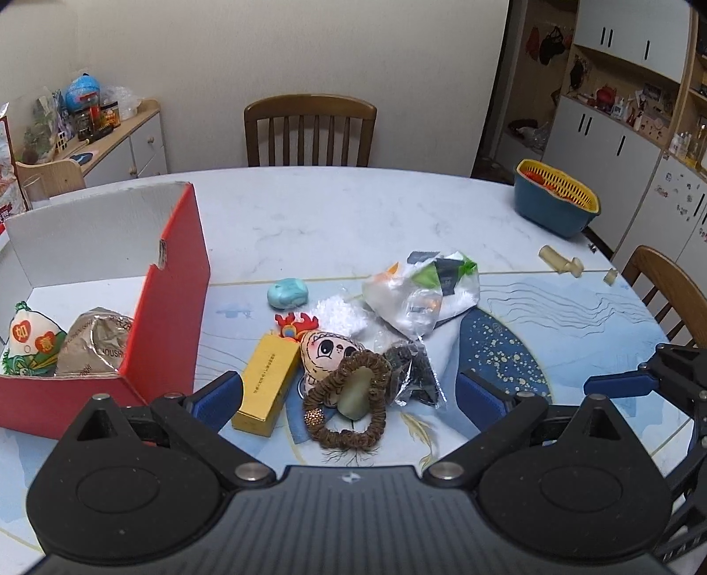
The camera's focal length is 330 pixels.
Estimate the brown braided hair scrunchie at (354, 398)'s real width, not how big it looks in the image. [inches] I'd put it at 2.2 inches.
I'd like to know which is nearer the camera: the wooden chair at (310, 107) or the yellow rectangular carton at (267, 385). The yellow rectangular carton is nearer the lens.
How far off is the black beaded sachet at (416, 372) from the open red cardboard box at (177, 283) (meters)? Around 0.197 meters, point to point.
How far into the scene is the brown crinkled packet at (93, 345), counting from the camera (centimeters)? It's roughly 20.8 centimeters from the lens.
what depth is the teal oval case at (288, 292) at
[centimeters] The teal oval case at (288, 292) sits about 30.7 centimeters away.
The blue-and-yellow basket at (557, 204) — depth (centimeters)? About 44.1 centimeters from the camera.
